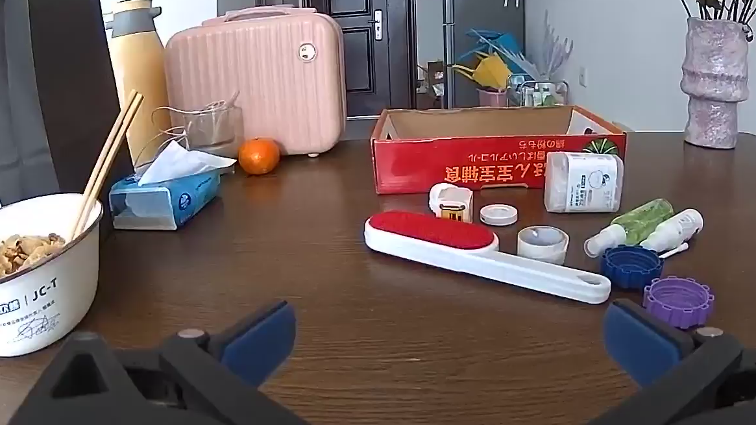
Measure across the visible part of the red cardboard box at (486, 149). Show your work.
Actual size ≈ 32.4 cm
Edges: (372, 152), (626, 146)
Apparent size = √((626 - 372)² + (152 - 146)²) = 254 px
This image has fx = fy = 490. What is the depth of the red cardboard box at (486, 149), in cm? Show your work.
Distance from the camera = focal length · actual size / apparent size = 490 · 32.4 / 254 = 62.5 cm
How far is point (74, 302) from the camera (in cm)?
28.9
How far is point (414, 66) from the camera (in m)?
4.914
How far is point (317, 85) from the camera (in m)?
0.740
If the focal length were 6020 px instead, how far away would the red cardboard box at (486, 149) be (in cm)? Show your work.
Distance from the camera = focal length · actual size / apparent size = 6020 · 32.4 / 254 = 767.9 cm
